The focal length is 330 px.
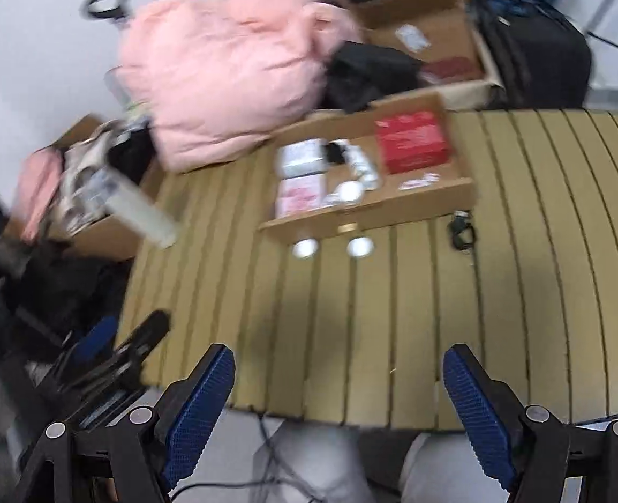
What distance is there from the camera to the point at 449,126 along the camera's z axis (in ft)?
1.44

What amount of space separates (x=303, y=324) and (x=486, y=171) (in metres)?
0.36

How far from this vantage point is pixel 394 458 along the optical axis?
0.72 meters

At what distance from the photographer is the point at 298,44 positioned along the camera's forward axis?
1.765ft

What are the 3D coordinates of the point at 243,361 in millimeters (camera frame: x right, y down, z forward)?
(-101, 165, 474)

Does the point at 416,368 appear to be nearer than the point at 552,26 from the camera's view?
Yes

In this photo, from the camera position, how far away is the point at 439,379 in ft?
1.17

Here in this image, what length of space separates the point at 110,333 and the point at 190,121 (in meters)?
0.46

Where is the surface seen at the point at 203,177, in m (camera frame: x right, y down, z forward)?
(-0.244, -0.168, 0.716)

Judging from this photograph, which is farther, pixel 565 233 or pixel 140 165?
pixel 140 165

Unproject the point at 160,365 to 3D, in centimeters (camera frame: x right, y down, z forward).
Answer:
(-27.6, 20.6, 53.7)

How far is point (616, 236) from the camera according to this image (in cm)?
31.9

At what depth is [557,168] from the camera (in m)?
0.40

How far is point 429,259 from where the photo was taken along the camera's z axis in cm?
43.0

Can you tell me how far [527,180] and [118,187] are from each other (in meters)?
0.68

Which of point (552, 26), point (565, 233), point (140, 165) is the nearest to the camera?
point (565, 233)

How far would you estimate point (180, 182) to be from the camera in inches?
29.53

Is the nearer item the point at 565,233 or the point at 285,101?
the point at 565,233

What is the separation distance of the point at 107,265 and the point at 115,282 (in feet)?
0.23

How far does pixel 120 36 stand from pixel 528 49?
4.057 ft

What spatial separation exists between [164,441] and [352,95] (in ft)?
2.05

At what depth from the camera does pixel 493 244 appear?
400 millimetres

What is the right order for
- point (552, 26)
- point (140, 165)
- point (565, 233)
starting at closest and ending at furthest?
point (565, 233)
point (552, 26)
point (140, 165)
